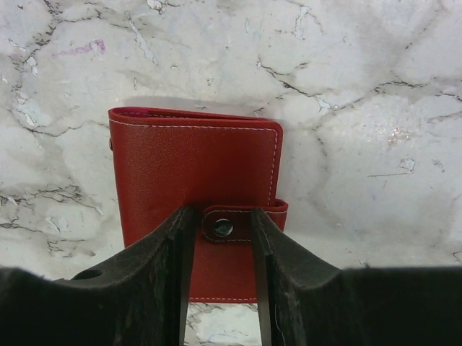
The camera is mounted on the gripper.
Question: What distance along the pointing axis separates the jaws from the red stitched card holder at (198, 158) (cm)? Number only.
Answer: 1.5

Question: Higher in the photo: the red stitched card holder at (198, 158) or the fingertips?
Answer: the red stitched card holder at (198, 158)

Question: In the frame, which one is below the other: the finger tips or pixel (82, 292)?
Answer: pixel (82, 292)

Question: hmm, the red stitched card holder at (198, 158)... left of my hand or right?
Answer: left

